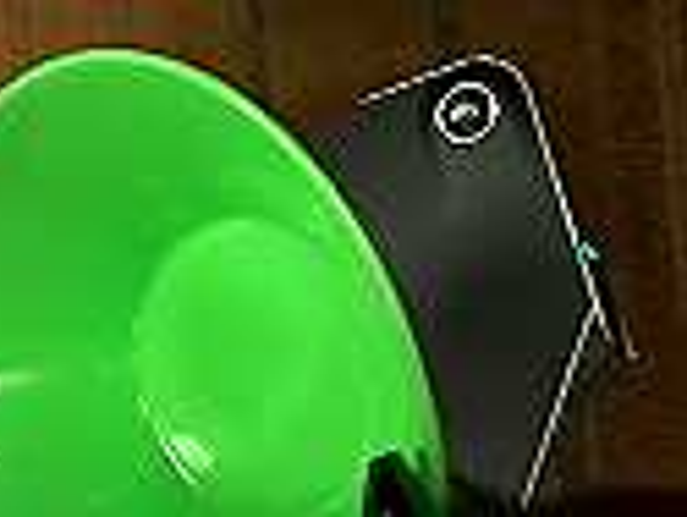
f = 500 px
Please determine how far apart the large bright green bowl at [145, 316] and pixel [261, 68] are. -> 76.7 centimeters
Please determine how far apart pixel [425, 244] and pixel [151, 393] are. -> 32.4 centimeters
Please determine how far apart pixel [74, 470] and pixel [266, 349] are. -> 8.1 centimeters
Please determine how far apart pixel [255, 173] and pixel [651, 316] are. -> 66.7 centimeters
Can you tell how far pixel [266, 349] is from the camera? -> 16.7 centimeters
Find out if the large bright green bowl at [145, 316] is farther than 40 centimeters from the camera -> no
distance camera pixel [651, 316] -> 65.1 centimeters
